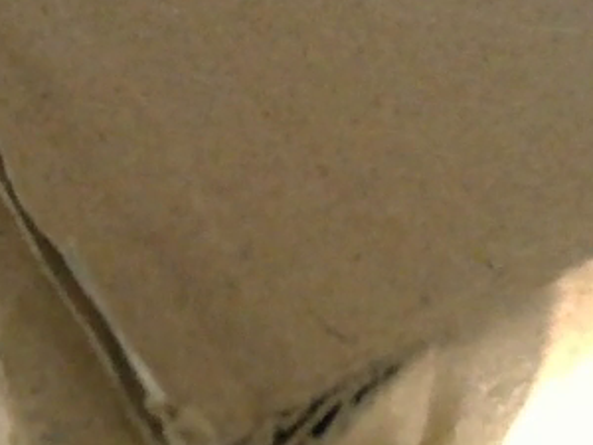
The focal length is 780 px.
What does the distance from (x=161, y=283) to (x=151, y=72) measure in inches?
0.98

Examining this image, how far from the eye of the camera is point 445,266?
0.228 ft

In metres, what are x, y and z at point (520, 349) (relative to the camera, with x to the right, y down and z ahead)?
(0.021, 0.012, 0.075)

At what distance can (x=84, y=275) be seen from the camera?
0.207 ft

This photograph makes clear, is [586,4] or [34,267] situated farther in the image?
[586,4]

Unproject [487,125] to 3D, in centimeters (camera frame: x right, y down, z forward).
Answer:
(1.9, -0.9, 8.1)

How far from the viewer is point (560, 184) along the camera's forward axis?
7.7 centimetres

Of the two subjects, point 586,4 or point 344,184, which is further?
point 586,4

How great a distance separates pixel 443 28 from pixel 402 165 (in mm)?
21

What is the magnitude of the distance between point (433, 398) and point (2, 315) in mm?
39

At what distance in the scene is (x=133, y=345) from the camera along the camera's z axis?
60 mm

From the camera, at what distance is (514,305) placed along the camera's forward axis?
0.224ft

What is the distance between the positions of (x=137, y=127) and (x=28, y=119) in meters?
0.010

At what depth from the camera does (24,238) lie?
0.067m

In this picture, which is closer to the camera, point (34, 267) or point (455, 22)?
point (34, 267)

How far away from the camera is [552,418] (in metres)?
0.095

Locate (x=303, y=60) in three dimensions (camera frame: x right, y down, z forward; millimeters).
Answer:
(1, -17, 83)

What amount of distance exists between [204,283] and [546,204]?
3.3cm

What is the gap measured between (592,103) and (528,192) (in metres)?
0.016

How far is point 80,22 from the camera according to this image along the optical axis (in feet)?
0.265

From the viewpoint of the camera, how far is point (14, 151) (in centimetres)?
6.9
